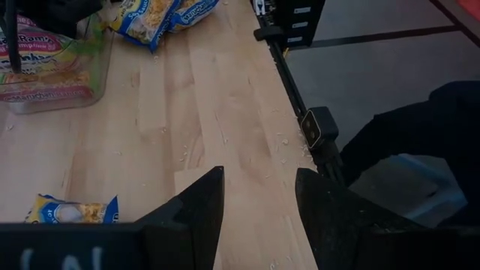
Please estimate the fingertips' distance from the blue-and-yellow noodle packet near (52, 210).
roughly 10.3 in
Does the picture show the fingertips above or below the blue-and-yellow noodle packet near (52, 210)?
above
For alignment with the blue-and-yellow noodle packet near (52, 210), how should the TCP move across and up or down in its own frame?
left by 8.3 in, down by 4.1 in
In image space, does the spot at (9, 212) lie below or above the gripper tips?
below
